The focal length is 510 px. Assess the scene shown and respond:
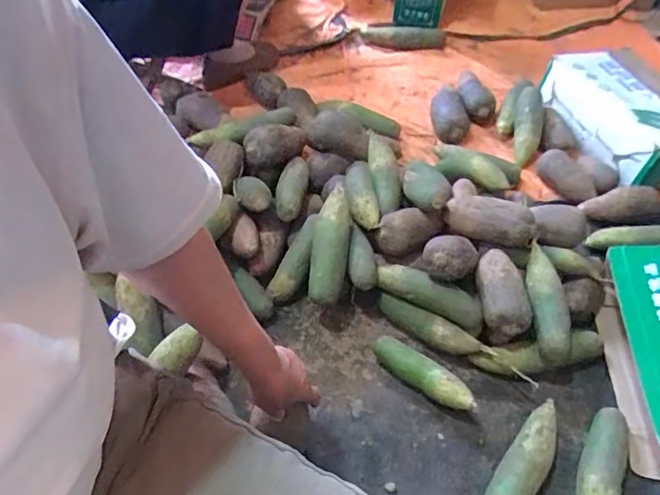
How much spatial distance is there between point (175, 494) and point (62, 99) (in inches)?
9.75

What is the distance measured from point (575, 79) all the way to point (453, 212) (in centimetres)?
46.3

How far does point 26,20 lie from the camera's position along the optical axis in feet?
0.661

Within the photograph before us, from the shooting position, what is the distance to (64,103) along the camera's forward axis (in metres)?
0.225

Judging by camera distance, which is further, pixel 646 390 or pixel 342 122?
pixel 342 122

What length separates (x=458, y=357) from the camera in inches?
32.50

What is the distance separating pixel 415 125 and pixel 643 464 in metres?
0.763

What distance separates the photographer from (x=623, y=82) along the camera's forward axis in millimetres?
1072

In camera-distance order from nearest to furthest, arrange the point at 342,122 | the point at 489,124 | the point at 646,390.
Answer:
1. the point at 646,390
2. the point at 342,122
3. the point at 489,124

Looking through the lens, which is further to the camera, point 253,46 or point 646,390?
point 253,46

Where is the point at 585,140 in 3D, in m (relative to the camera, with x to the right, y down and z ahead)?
(0.533, -0.223, 1.072)

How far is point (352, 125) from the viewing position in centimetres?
100.5

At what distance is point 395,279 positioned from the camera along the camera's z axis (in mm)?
828

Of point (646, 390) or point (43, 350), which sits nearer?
point (43, 350)

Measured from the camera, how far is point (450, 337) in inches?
31.91

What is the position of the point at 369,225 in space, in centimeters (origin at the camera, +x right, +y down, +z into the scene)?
(6.5, -3.6, 85.0)

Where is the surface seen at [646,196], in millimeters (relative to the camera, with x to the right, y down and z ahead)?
(614, -100, 994)

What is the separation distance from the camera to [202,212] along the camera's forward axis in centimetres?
37.2

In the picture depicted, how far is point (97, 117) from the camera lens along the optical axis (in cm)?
24.6

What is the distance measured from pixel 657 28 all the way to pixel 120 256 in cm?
164.4

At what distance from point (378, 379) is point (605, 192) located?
0.588 m

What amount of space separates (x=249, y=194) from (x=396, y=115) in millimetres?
482

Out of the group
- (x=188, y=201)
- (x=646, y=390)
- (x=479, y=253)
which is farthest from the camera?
(x=479, y=253)
